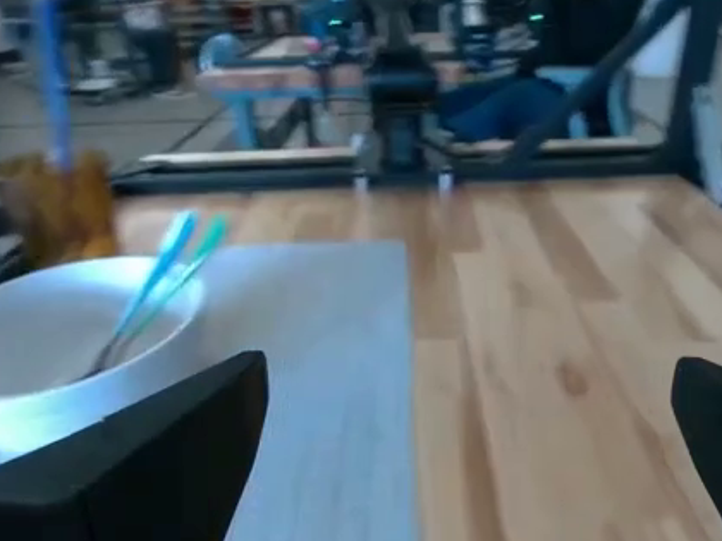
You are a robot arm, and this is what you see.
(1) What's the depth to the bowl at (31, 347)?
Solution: 425 mm.
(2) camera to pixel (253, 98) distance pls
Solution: 1817 mm.
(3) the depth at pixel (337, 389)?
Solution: 378 mm.
